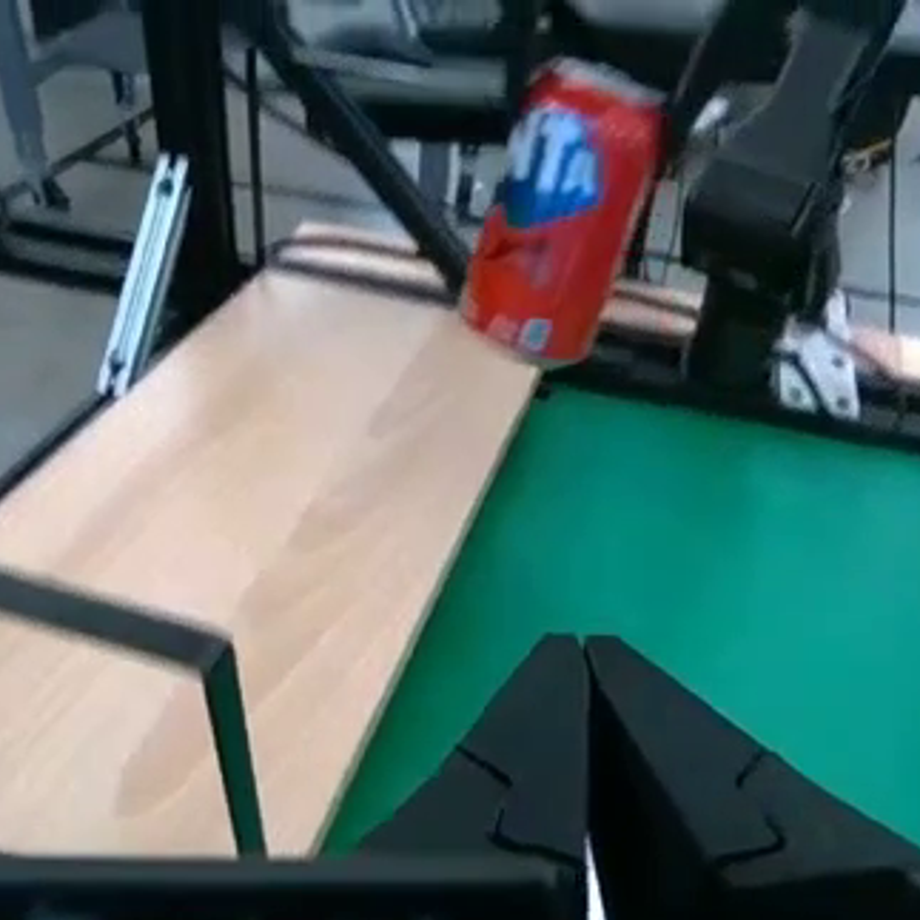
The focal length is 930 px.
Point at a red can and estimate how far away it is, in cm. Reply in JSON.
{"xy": [588, 129], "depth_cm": 38.3}
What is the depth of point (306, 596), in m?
0.382
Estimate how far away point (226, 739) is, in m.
0.197
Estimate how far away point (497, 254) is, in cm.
42.1
